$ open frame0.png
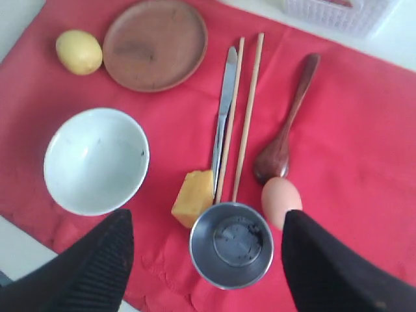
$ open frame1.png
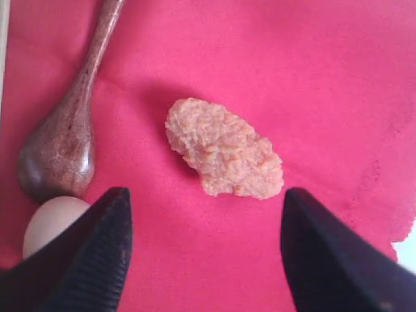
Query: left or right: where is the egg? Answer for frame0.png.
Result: Right.
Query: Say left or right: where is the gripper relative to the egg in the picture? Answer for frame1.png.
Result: Right.
